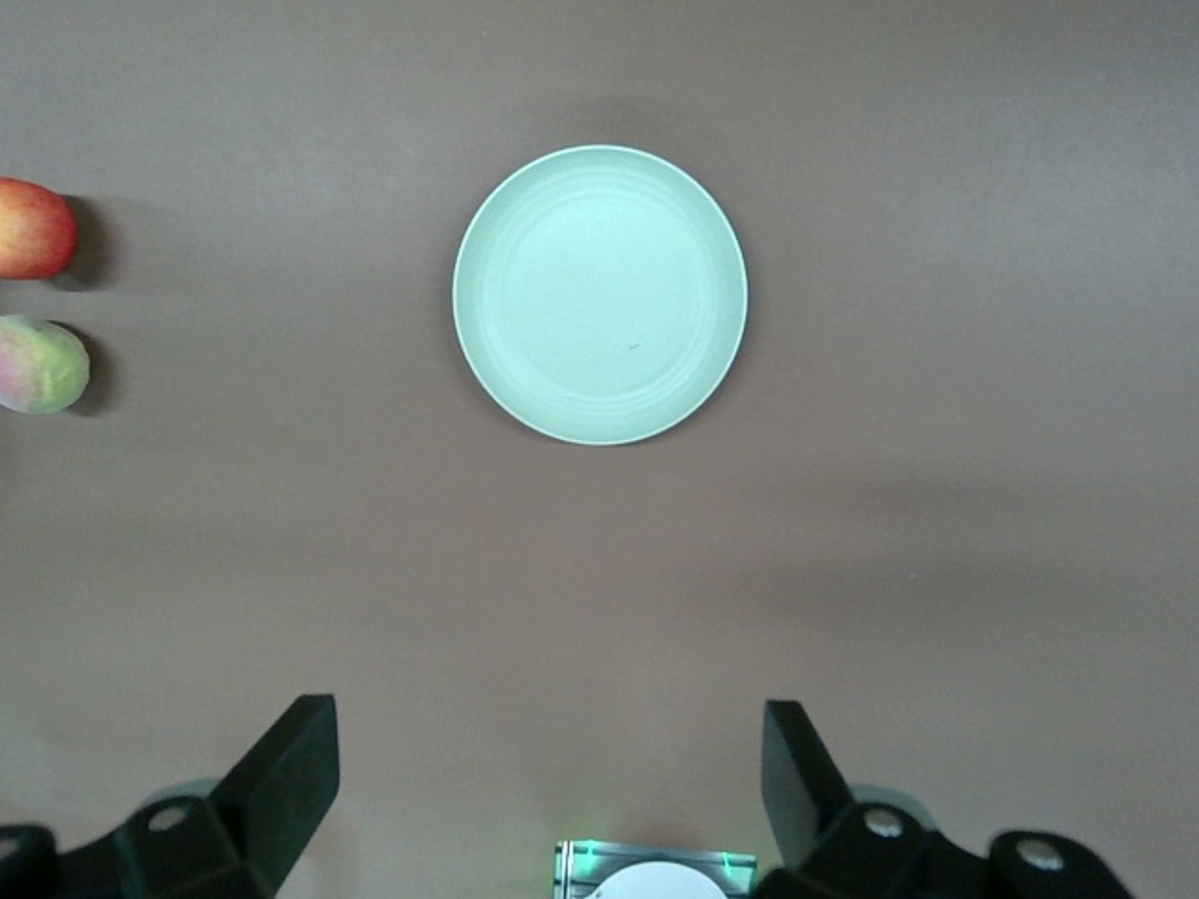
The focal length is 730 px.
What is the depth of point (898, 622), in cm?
62.4
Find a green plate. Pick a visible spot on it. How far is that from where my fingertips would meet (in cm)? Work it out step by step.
Where the fingertips would meet: pixel (556, 716), depth ≈ 16.4 cm
Green plate: pixel (600, 296), depth ≈ 56.9 cm
Forward = object depth - fingertip depth = 56.9 - 16.4 = 40.5 cm
Right of the fingertips ≈ 0.8 cm
Down from the fingertips ≈ -18.2 cm
Total distance = √(forward² + right² + down²) = √(40.5² + 0.8² + (-18.2)²) = 44.4 cm
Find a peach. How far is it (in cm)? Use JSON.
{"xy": [38, 362], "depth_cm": 55.0}
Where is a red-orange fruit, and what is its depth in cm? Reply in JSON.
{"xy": [27, 225], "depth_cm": 52.1}
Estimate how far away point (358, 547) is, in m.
0.63
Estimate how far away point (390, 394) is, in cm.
60.0
